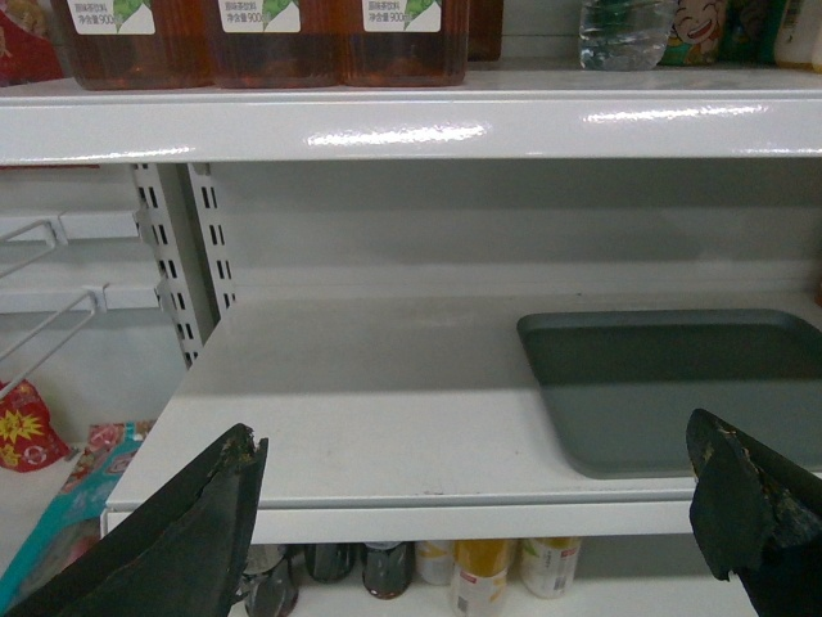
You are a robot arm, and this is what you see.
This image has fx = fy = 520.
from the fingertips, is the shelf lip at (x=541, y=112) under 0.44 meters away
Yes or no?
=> yes
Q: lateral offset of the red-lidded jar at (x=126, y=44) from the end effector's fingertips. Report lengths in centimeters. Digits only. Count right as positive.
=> -16.3
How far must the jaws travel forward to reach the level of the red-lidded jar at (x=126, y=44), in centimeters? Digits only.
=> 23.1
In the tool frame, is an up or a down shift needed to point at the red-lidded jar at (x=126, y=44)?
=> up
